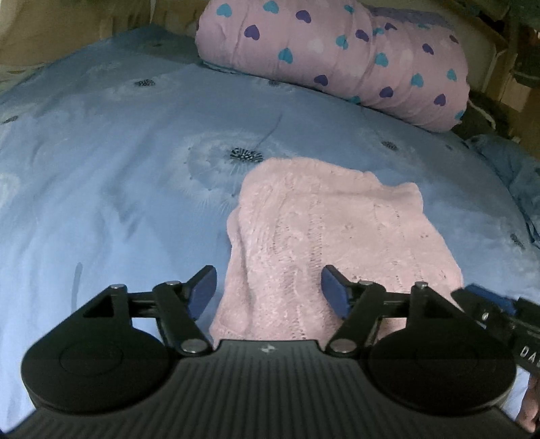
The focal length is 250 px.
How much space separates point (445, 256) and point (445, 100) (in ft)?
2.159

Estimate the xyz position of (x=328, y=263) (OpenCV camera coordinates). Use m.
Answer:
(0.037, 0.031, 0.154)

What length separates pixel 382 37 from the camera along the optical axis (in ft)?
1.717

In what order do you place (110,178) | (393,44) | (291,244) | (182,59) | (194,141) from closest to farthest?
(291,244) < (110,178) < (194,141) < (393,44) < (182,59)

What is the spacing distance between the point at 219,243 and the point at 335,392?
18.8 cm

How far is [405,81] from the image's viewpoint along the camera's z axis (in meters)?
0.559

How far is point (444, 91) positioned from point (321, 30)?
398 mm

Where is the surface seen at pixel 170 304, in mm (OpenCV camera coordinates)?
(-36, 33, 83)

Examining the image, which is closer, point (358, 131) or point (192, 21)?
point (358, 131)

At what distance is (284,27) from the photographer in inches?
20.53

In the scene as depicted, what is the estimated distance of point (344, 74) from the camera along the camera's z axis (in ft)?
1.924

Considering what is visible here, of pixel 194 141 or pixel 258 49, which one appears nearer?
pixel 194 141

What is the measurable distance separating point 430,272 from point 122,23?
1.373 m

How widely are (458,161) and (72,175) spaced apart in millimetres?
874

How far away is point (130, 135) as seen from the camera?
1.052 ft

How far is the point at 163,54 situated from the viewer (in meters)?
0.738

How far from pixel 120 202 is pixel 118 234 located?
4.2 centimetres

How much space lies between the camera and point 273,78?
2.137ft

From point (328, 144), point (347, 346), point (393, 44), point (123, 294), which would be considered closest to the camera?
point (347, 346)

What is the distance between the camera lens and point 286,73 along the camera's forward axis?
61.9 centimetres

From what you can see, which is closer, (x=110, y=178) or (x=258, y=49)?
(x=110, y=178)

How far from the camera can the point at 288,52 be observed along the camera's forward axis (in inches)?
22.16

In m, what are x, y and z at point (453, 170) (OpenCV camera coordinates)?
(0.466, -0.108, 0.514)
